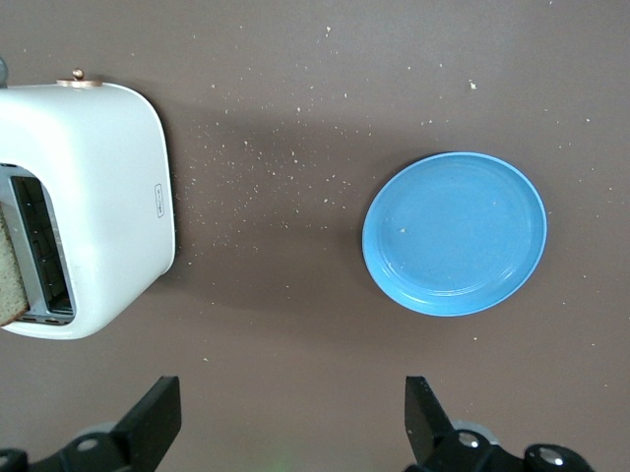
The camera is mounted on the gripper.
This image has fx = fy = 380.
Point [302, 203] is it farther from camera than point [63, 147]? Yes.
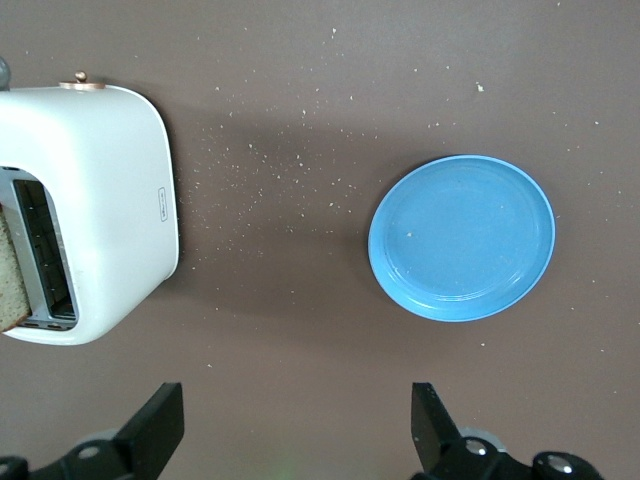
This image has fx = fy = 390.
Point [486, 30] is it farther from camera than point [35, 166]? Yes.
